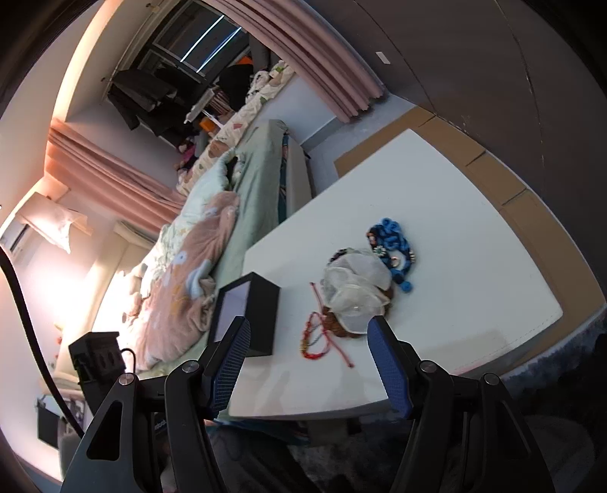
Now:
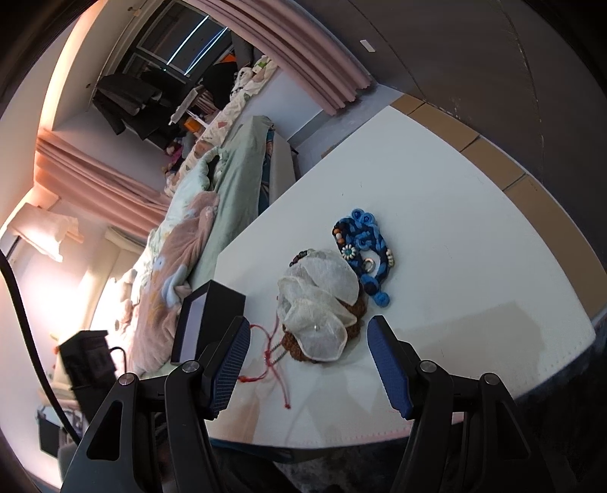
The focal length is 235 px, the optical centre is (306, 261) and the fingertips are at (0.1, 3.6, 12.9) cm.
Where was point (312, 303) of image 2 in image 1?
[358, 286]
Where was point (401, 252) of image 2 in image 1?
[421, 252]
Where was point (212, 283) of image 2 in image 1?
[254, 275]
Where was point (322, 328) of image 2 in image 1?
[362, 308]
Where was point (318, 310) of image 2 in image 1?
[363, 292]
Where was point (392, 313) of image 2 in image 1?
[413, 298]
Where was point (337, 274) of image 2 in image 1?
[375, 266]
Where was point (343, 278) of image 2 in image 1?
[379, 270]
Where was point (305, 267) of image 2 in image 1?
[348, 261]
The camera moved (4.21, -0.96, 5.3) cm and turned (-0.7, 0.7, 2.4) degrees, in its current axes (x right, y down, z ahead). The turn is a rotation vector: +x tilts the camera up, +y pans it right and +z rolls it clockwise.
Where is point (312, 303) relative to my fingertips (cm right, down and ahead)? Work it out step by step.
Match in image 1: (358, 286)
Lens distortion: small
With the camera's turn undone = (358, 286) rotated by (0.7, -0.7, -2.4) degrees = (356, 281)
Disparity in x = 356 - 312 = 44 px
Pixels from centre = 356 - 306 = 50 px
Depth = (focal length * move right - pixels from centre * move ahead) / disparity = (235 * 4.21 - 50 * 5.3) / 44 = (989.35 - 265) / 44 = 724.35 / 44 = 16.5 cm
Right of the camera = (x - centre x) * depth / focal length = (312 - 306) * 16.5 / 235 = 0.4 cm
Down from the camera = (y - centre y) * depth / focal length = (303 - 261) * 16.5 / 235 = 2.9 cm
Offset = (right, down, depth) - fingertips = (0.4, 2.9, 16.5) - (0.1, 3.6, 12.9) = (0.3, -0.7, 3.6) cm
Between the fingers? no
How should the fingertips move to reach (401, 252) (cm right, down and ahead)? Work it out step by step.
Match in image 1: (421, 252)
Lens distortion: too large to triangulate
Depth by eye: about 17.5 cm
Right of the camera: about 7.5 cm
Down from the camera: about -0.7 cm
Offset = (right, down, depth) - fingertips = (7.5, -0.7, 17.5) - (0.1, 3.6, 12.9) = (7.4, -4.3, 4.6) cm
Between the fingers? no
